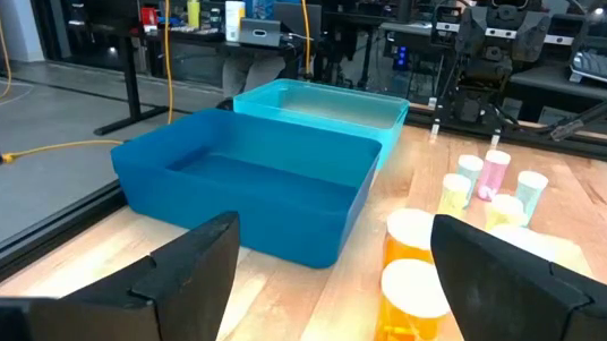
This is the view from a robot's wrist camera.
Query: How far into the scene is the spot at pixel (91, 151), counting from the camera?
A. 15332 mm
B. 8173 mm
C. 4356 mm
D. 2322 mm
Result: D.
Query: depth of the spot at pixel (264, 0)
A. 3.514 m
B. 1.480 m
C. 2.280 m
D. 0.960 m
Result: C.
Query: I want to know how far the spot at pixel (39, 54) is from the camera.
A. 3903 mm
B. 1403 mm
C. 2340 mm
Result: A.
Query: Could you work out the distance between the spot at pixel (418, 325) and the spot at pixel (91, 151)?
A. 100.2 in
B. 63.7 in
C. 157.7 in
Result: A.
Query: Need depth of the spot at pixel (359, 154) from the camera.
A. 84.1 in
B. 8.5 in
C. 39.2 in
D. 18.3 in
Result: D.
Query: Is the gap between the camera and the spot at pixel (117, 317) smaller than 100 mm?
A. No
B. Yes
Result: B.
